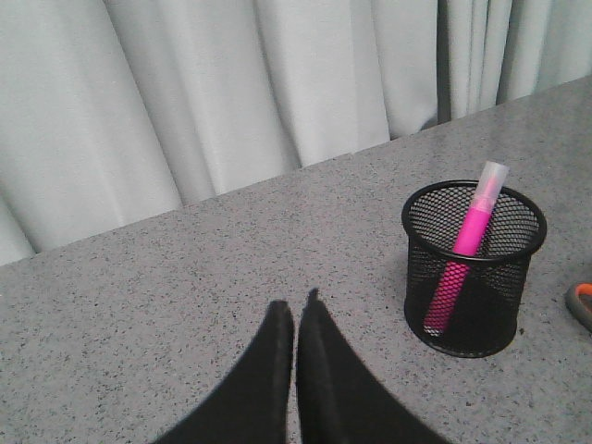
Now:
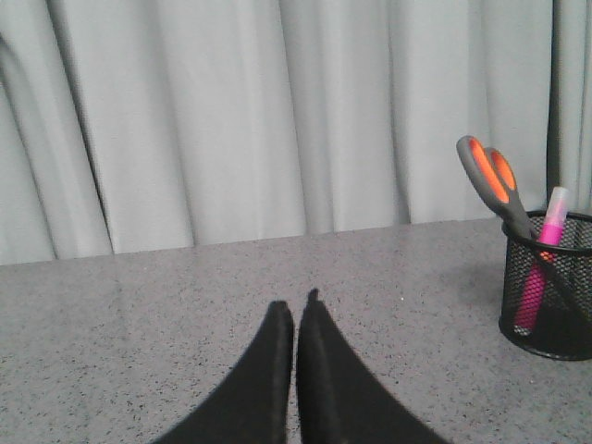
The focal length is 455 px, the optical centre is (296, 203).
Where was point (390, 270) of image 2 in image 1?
[289, 249]
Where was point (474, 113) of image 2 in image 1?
[358, 26]
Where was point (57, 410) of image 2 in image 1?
out of view
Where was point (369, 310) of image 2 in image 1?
hidden
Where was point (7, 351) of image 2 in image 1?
out of view
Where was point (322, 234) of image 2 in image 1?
[201, 203]
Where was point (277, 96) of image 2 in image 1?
[94, 41]
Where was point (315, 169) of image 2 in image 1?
[175, 125]
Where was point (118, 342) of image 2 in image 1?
out of view
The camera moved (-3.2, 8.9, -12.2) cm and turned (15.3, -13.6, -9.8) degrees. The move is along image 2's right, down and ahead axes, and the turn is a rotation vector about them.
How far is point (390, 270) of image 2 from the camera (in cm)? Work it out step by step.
Same point in image 1: (289, 249)
Lens distortion: small
Without the rotation = (289, 249) rotated by (-15.3, 13.6, 9.8) degrees = (382, 389)
Parallax in y = 389 - 270 = 119 px
Pixels from centre = 389 - 203 = 186 px
Depth = (focal length * move down - pixels from centre * move ahead) / parallax = (455 * 8.9 - 186 * (-12.2)) / 119 = (4049.5 - (-2269.2)) / 119 = 6318.7 / 119 = 53.1 cm
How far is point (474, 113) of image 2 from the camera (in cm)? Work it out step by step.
Same point in image 1: (358, 26)
Lens distortion: small
Without the rotation = (358, 26) rotated by (-15.3, 13.6, 9.8) degrees = (486, 171)
Parallax in y = 171 - 113 = 58 px
Pixels from centre = 171 - 203 = -32 px
Depth = (focal length * move down - pixels from centre * move ahead) / parallax = (455 * 8.9 - (-32) * (-12.2)) / 58 = (4049.5 - 390.4) / 58 = 3659.1 / 58 = 63.1 cm
